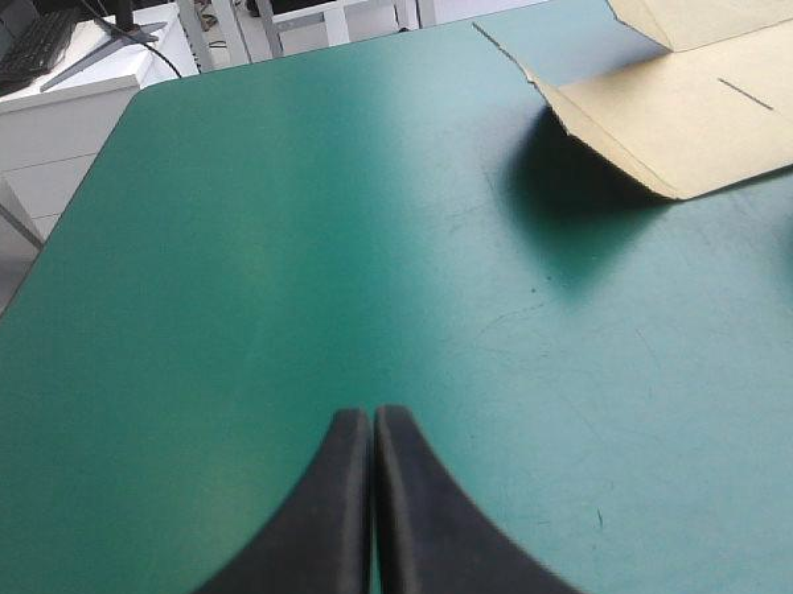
**How far to the left or right of where the gripper is pointing is the box at (687, 107)?**
right: 23.1cm

**In the eye-in-hand camera, how far vertically is the box at (687, 107) from the gripper's approach line?**
up: 2.4cm

**How deep is the box at (687, 107) relative to the fingertips, in the gripper's pointing direction?**
38.1cm

